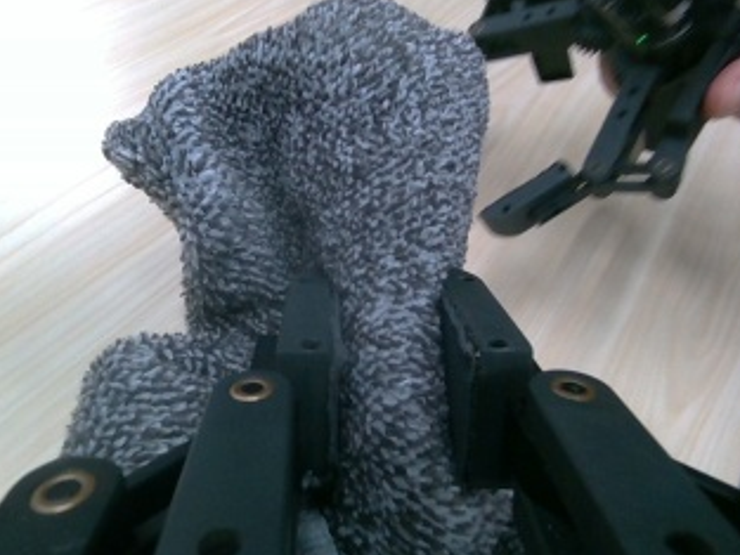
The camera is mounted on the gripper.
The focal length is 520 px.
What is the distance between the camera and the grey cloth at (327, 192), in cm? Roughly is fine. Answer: ~9 cm
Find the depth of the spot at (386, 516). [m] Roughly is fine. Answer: ~0.07 m
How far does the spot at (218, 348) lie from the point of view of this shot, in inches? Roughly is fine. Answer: ~4 in
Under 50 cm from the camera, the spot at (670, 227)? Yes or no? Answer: yes
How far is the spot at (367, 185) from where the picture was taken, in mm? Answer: ~84 mm
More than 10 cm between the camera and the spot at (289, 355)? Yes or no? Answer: no
